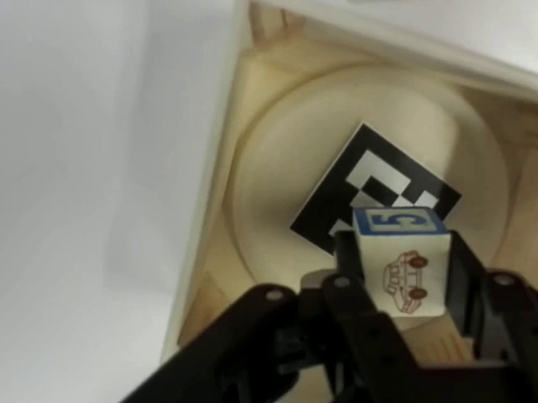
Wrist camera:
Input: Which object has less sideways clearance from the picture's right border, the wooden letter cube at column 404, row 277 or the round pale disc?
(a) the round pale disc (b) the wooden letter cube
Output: (b)
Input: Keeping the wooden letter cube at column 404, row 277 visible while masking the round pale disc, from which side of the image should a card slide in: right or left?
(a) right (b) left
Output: (b)
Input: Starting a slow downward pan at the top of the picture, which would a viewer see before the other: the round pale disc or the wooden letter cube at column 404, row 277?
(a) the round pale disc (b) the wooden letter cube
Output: (a)
